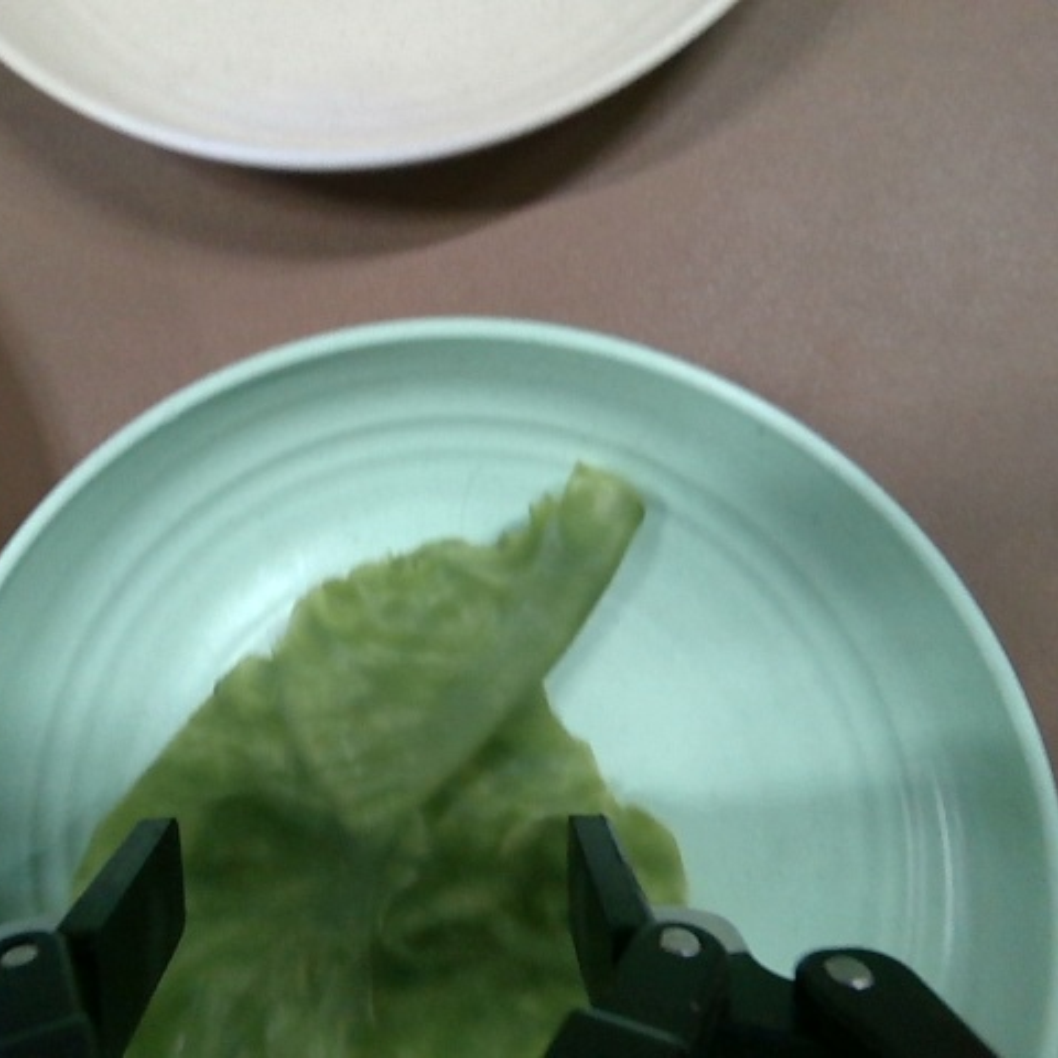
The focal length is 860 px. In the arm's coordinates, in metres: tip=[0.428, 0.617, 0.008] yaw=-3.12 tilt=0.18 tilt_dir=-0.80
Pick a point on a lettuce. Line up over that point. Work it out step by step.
Lettuce: at (382, 816)
Where the gripper would land: (374, 843)
Gap right in the picture: about 0.004 m
Gap up in the picture: about 0.010 m
Picture right, in the arm's axes = (cos(yaw), sin(yaw)) = (cos(-3.12), sin(-3.12)) = (-1.000, -0.022)
Picture up, in the arm's axes = (-sin(yaw), cos(yaw)) = (0.022, -1.000)
Move = gap right * picture right + gap up * picture up = 0.004 * (-1.000, -0.022) + 0.010 * (0.022, -1.000) = (-0.004, -0.010) m
Goal = tip + move = (0.428, 0.617) + (-0.004, -0.010) = (0.424, 0.607) m
Distance to move = sqrt((-0.004)^2 + (-0.010)^2) = 0.011 m
Lined up to begin with (within 0.02 m)? 0.011 < 0.02, so yes
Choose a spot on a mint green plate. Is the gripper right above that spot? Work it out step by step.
Mint green plate: at (823, 596)
Where the gripper would land: (374, 843)
Gap right in the picture: about 0.082 m
Gap up in the picture: about 0.047 m
Picture right, in the arm's axes = (cos(yaw), sin(yaw)) = (cos(-3.12), sin(-3.12)) = (-1.000, -0.022)
Picture up, in the arm's axes = (-sin(yaw), cos(yaw)) = (0.022, -1.000)
Move = gap right * picture right + gap up * picture up = 0.082 * (-1.000, -0.022) + 0.047 * (0.022, -1.000) = (-0.081, -0.049) m
Goal = tip + move = (0.428, 0.617) + (-0.081, -0.049) = (0.347, 0.568) m
Distance to move = sqrt((-0.081)^2 + (-0.049)^2) = 0.095 m
Lined up (within 0.02 m)? 0.095 >= 0.02, so no
